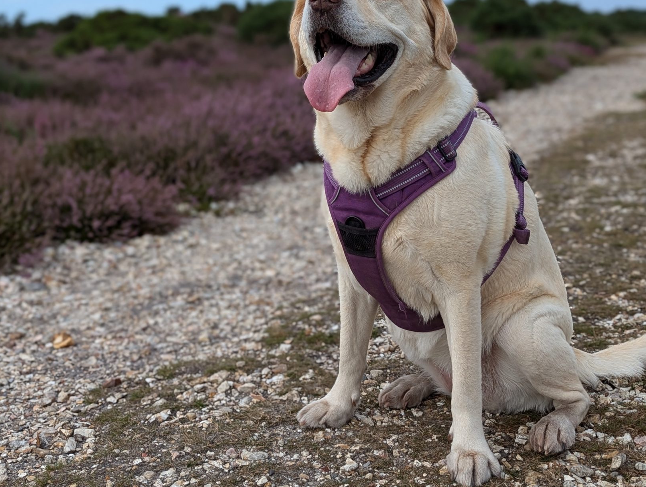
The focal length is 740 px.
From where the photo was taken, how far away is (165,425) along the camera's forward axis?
12.2ft

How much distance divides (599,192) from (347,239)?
5.40 m

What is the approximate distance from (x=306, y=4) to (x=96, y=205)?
173 inches

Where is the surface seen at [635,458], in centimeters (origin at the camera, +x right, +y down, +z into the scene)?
(133, 91, 323)

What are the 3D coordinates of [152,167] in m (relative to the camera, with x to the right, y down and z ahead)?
(-1.85, -0.82, 8.00)

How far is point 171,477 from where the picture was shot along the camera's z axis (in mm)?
3285

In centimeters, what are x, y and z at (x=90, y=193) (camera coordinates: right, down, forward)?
(-218, -47, 690)

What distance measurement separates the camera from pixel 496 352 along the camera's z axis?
131 inches

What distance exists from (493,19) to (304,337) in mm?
26950

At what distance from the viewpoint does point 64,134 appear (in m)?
8.50

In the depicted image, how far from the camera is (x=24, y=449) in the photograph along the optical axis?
3617 mm

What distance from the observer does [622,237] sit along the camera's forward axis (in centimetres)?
612

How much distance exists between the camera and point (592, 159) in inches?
362

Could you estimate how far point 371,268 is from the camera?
3.04 metres

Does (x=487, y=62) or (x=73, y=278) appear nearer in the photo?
(x=73, y=278)

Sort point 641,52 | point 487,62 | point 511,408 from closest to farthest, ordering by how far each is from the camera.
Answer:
point 511,408, point 487,62, point 641,52

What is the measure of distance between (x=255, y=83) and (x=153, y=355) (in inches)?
345

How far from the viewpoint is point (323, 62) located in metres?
2.84

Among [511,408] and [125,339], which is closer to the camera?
[511,408]

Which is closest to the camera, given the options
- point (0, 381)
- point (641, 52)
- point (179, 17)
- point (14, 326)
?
point (0, 381)

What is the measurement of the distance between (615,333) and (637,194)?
142 inches

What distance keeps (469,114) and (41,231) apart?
15.7 ft

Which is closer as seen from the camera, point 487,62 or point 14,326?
point 14,326
